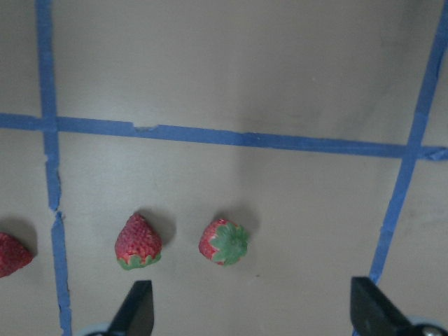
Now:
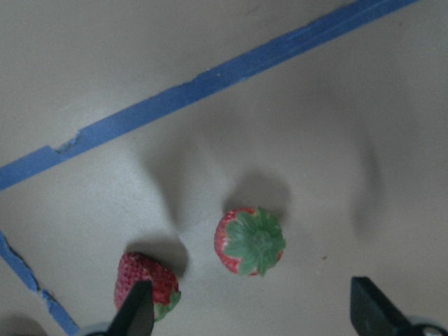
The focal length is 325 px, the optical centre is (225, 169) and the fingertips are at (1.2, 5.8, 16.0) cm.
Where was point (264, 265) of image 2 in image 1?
[229, 260]
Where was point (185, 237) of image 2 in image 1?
[180, 222]
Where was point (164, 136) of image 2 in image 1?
[207, 155]
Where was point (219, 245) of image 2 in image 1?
[207, 236]
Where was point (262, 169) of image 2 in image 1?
[251, 202]
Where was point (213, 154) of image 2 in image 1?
[228, 180]
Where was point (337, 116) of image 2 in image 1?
[309, 194]
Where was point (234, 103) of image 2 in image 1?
[258, 158]
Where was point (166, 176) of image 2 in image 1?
[193, 179]
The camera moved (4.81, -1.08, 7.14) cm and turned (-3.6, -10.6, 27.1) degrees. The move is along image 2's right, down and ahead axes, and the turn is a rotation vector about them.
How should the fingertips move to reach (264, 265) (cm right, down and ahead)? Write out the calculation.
In image 1: (229, 260)
Lens distortion: small
Without the rotation = (229, 260) rotated by (3.6, 10.6, -27.1) degrees = (325, 215)
Disparity in x = 325 - 264 = 61 px
Pixels from centre = 325 - 225 = 100 px
Depth = (focal length * move right - pixels from centre * move ahead) / disparity = (325 * 4.81 - 100 * 7.14) / 61 = (1563.25 - 714) / 61 = 849.25 / 61 = 13.9 cm
Right of the camera = (x - centre x) * depth / focal length = (264 - 225) * 13.9 / 325 = 1.7 cm
Down from the camera = (y - centre y) * depth / focal length = (265 - 169) * 13.9 / 325 = 4.1 cm
From the fingertips = (right, down, depth) - fingertips = (1.7, 4.1, 13.9) - (1.2, 5.8, 16.0) = (0.5, -1.7, -2.1) cm
Between the fingers? no
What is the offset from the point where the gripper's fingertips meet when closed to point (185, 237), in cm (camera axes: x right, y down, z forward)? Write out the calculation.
In image 1: (180, 222)
Lens distortion: small
Without the rotation = (180, 222) rotated by (3.6, 10.6, -27.1) degrees = (262, 202)
Disparity in x = 262 - 185 = 77 px
Pixels from centre = 262 - 225 = 37 px
Depth = (focal length * move right - pixels from centre * move ahead) / disparity = (325 * 4.81 - 37 * 7.14) / 77 = (1563.25 - 264.18) / 77 = 1299.07 / 77 = 16.9 cm
Right of the camera = (x - centre x) * depth / focal length = (185 - 225) * 16.9 / 325 = -2.1 cm
Down from the camera = (y - centre y) * depth / focal length = (237 - 169) * 16.9 / 325 = 3.5 cm
From the fingertips = (right, down, depth) - fingertips = (-2.1, 3.5, 16.9) - (1.2, 5.8, 16.0) = (-3.3, -2.3, 0.9) cm
Between the fingers? no
